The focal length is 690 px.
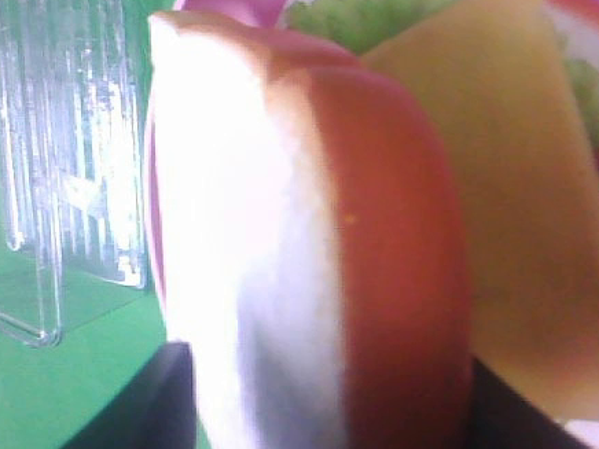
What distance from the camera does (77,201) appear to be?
30.4 centimetres

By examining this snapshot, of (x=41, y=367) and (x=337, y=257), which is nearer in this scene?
(x=337, y=257)

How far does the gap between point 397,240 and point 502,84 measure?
6.9 centimetres

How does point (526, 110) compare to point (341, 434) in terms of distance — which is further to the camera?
point (526, 110)

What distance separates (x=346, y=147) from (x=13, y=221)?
0.993 ft

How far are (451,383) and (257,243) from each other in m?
0.034

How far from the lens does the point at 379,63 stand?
153 millimetres

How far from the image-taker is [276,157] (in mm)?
91

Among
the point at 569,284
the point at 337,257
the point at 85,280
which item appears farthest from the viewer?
the point at 85,280

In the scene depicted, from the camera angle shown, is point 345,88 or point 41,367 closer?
point 345,88

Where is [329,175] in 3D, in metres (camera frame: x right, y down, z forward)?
(0.004, -0.006, 0.083)

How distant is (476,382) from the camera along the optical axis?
9.8 centimetres

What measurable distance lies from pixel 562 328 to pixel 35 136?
0.260m

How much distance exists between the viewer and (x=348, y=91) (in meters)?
0.087

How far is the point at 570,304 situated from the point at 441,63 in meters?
0.055

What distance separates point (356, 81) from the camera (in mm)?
89

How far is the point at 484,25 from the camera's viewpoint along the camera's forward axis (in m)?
0.139

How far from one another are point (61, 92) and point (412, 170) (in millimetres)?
249

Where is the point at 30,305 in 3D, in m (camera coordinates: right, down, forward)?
(-0.109, 0.033, 0.279)

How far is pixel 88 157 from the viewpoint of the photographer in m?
0.293

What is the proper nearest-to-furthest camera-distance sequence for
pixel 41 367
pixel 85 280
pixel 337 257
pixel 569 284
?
1. pixel 337 257
2. pixel 569 284
3. pixel 85 280
4. pixel 41 367

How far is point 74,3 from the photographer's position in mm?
281

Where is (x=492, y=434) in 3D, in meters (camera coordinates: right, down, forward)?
(0.023, 0.026, 0.085)
